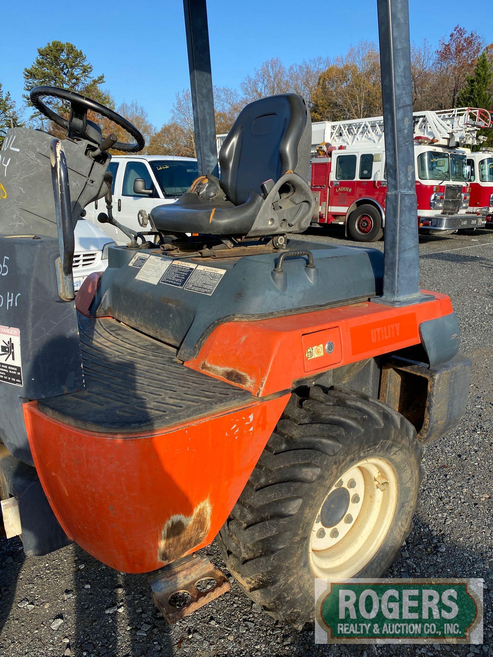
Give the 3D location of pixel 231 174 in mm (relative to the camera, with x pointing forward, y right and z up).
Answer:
(3258, -97, 1006)

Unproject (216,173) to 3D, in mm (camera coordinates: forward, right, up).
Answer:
(3502, -213, 1086)

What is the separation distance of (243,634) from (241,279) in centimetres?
142

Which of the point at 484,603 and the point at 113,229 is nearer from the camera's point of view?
the point at 484,603

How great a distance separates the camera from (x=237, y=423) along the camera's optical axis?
1.64 metres

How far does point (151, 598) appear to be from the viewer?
215 centimetres

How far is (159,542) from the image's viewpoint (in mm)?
1568

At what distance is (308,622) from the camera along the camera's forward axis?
6.57ft

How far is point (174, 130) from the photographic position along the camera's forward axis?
4047 cm

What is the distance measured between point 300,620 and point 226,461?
785 millimetres

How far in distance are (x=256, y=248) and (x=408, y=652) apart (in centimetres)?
190

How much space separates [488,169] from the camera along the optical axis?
14852 mm

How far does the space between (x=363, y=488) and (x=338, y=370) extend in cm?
54

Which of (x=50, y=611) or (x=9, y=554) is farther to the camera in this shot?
(x=9, y=554)

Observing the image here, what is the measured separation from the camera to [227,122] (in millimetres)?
36594

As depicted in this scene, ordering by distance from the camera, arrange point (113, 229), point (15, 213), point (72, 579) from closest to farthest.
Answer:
point (15, 213), point (72, 579), point (113, 229)

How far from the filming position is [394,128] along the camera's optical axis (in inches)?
84.2

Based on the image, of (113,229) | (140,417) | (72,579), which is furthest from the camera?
(113,229)

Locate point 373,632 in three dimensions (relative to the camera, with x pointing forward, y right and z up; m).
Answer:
(2.03, 0.51, -1.23)

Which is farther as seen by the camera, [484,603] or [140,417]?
[484,603]

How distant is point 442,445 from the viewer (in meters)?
3.41

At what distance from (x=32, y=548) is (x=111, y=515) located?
1.59 ft

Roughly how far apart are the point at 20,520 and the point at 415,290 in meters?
1.92
